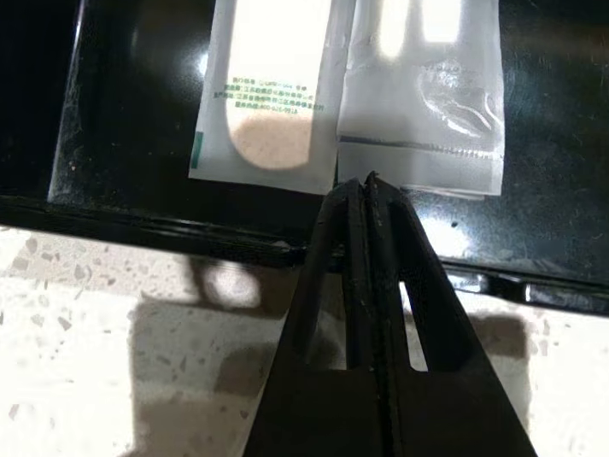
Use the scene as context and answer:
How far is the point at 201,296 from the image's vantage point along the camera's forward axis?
0.542ft

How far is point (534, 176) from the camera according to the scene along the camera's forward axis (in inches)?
6.21

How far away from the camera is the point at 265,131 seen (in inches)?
5.94

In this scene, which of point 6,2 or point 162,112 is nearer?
point 6,2

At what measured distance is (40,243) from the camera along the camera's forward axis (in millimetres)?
171

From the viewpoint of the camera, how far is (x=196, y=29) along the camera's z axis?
16.8 cm

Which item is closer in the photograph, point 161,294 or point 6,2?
point 6,2

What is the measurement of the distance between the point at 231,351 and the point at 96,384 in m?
0.042

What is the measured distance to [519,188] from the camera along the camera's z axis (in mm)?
158

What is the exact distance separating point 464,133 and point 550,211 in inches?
1.57

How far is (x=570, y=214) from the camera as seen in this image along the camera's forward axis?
0.156 m

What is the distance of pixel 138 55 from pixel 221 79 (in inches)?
1.38

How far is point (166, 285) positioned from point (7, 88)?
6.9cm

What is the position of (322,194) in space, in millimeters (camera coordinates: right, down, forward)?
(5, -10, 157)

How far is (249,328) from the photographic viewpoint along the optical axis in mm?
163

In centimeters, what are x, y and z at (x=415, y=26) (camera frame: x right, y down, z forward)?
(2.8, -5.1, 13.8)

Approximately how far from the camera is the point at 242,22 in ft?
0.495

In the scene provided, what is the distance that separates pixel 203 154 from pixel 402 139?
5.4cm

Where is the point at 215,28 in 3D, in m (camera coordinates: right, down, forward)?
(-0.024, -0.055, 0.152)

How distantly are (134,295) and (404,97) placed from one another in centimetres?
9.7
